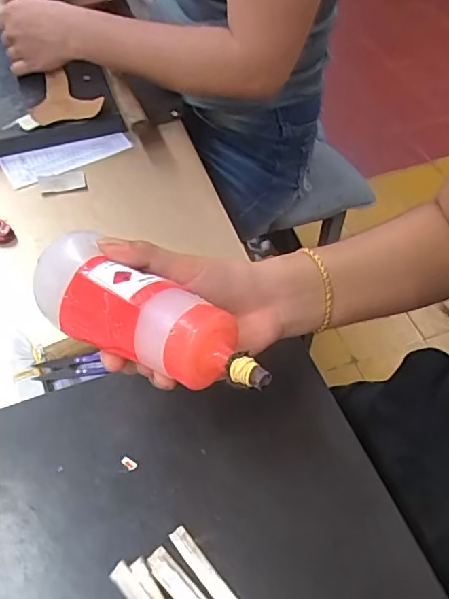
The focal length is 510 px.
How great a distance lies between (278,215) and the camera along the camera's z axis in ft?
2.74

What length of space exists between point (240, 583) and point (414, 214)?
0.30 metres

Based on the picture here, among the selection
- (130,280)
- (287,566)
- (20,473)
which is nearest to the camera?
(130,280)

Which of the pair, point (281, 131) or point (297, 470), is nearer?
point (297, 470)

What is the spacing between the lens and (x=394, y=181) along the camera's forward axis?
5.544ft

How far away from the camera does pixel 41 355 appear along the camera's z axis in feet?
1.35

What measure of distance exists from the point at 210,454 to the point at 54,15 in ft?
1.70

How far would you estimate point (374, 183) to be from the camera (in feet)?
5.54

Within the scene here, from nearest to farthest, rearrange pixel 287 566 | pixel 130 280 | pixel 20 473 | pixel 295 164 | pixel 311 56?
pixel 130 280
pixel 287 566
pixel 20 473
pixel 311 56
pixel 295 164

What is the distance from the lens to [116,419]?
1.239 ft

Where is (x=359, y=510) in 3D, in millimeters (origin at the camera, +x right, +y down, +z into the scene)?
(91, 143, 340)

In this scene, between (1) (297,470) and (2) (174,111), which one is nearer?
(1) (297,470)

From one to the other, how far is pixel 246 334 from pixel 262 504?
0.382 feet

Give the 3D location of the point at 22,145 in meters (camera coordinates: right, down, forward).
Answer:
(-0.231, -0.173, 0.590)

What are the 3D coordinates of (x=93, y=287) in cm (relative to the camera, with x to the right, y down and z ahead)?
(-7.2, -0.6, 28.0)

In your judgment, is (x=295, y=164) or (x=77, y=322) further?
(x=295, y=164)

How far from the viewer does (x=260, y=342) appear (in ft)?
1.11

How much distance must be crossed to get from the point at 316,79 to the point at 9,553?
65.4 cm

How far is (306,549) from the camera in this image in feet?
1.06

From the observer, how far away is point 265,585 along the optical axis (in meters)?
0.31

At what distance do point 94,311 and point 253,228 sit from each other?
20.71 inches

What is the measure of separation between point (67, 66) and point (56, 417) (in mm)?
444

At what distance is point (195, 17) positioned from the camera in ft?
2.17
